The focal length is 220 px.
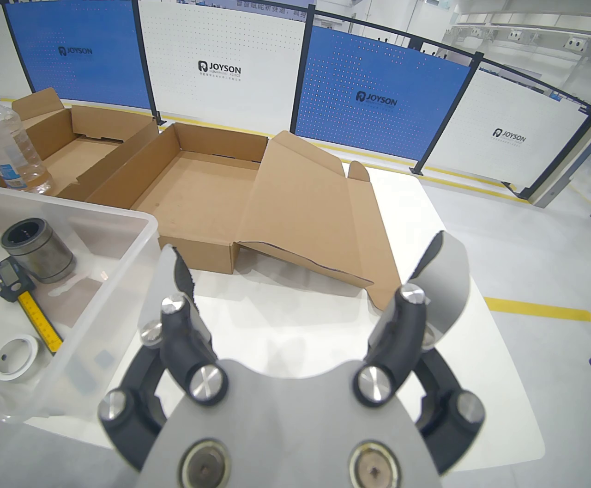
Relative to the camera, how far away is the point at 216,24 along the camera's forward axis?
68.96 inches

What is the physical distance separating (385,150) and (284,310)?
259.6 centimetres

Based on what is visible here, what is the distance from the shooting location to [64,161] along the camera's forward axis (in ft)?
1.396

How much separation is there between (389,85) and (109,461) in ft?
8.523

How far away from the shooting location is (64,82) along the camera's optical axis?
2083 millimetres

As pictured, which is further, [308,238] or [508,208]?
[508,208]

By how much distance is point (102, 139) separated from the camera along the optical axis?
495 millimetres

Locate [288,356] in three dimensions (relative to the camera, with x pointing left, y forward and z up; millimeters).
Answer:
(7, 258, -144)

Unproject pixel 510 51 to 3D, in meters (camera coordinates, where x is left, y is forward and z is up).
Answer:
(-2.565, 2.305, 2.183)

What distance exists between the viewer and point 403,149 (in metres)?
2.394

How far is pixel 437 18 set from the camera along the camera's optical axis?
2251 mm

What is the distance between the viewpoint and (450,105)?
2.006 meters

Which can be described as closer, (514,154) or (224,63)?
(224,63)

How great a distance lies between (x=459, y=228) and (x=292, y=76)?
6.601ft

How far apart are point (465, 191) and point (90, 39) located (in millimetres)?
4045

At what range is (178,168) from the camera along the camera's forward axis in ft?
1.527

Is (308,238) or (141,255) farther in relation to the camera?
(308,238)

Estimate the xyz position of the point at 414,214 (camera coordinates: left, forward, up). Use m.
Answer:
(-0.271, 0.491, 0.046)

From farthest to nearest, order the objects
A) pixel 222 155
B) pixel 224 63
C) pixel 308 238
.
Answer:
pixel 224 63, pixel 222 155, pixel 308 238

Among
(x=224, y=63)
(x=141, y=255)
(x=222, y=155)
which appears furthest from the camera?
(x=224, y=63)

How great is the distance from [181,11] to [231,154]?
2211mm

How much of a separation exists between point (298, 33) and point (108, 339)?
239.2 cm

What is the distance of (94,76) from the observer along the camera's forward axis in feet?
6.706
